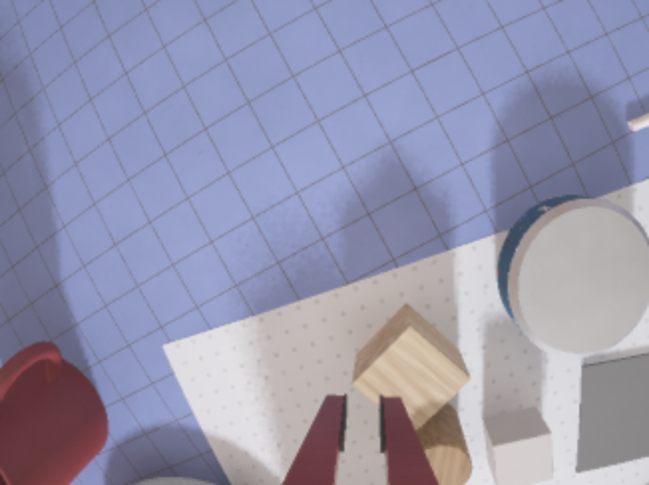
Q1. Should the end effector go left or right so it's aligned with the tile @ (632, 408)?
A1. right

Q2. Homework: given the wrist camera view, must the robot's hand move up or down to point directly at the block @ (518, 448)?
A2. down

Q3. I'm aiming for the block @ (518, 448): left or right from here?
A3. right

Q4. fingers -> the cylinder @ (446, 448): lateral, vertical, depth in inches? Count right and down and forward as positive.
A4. 1.6, 3.0, 3.9

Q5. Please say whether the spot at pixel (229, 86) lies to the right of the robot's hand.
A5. No

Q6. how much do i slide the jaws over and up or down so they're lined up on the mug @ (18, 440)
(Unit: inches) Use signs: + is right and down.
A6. -7.4, 3.0

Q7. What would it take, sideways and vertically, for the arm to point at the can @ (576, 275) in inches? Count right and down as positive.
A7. 4.1, -0.3

